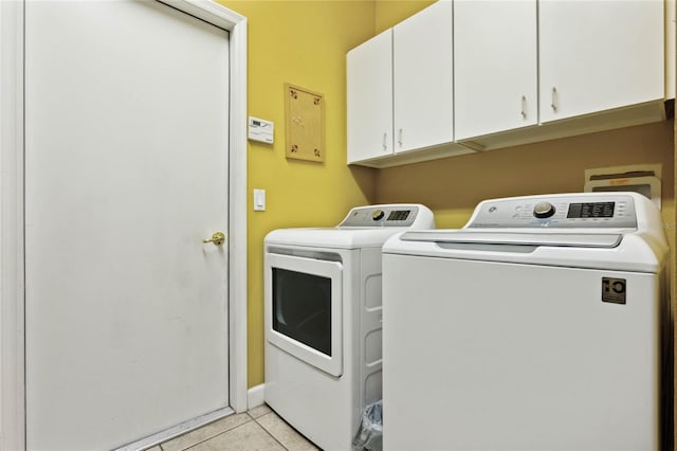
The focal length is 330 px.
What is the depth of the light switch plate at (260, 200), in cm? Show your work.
Edge pixels: (259, 189), (259, 211)
Real size ≈ 12.2 cm
Size in pixels = 211 - 189 = 22 px
Distance from the camera = focal length × real size / size in pixels = 330 × 12.2 / 22 = 183.0 cm
